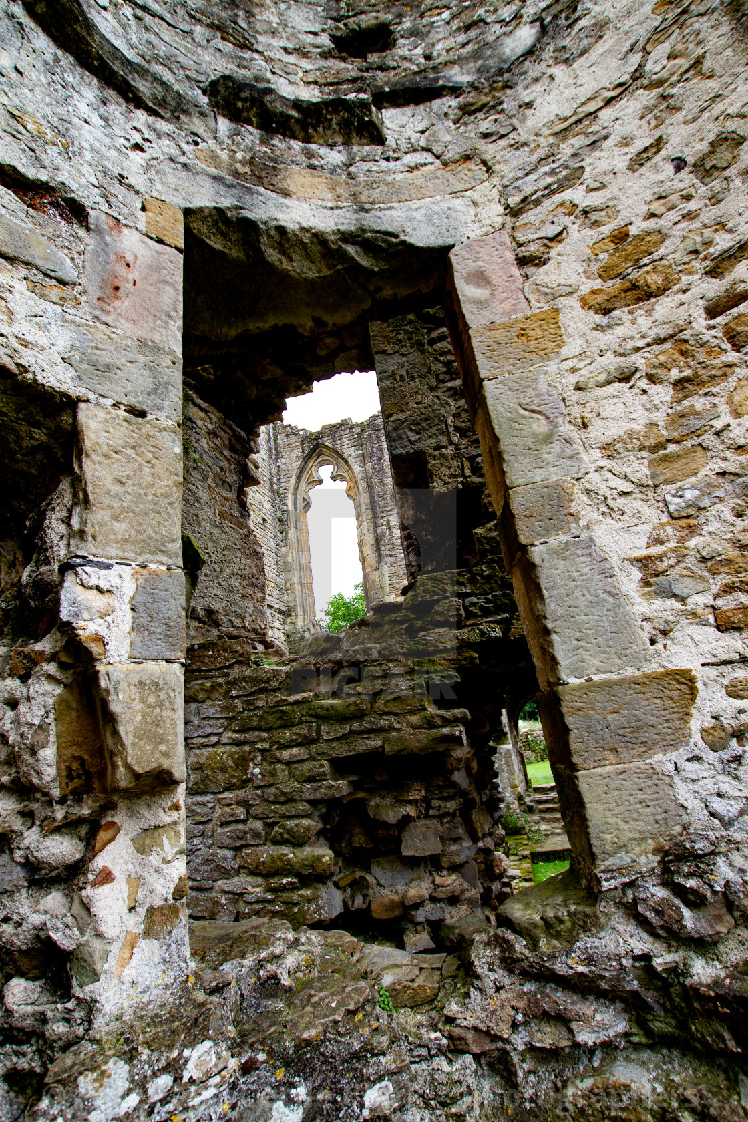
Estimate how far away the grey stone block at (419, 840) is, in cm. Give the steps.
Opposite edges: (401, 842), (441, 842)
Actual size ≈ 22.9 cm
Size in the image = 441 − 401 = 40 px
Focal length ≈ 530 px
Depth = focal length × actual size ÷ size in the image = 530 × 22.9 ÷ 40 = 303.4 cm
